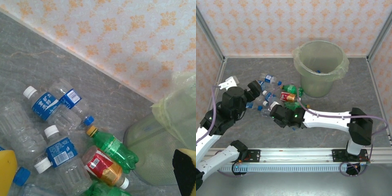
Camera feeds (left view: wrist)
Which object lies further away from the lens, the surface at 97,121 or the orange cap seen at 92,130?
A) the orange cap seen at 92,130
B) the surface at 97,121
B
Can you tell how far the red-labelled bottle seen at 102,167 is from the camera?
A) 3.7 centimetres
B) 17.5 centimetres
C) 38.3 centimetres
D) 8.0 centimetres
C
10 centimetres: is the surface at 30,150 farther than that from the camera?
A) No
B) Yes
B
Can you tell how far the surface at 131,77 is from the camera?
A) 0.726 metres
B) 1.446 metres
A
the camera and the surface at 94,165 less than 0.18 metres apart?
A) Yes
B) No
B
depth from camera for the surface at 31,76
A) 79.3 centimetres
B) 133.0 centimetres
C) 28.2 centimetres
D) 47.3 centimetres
D
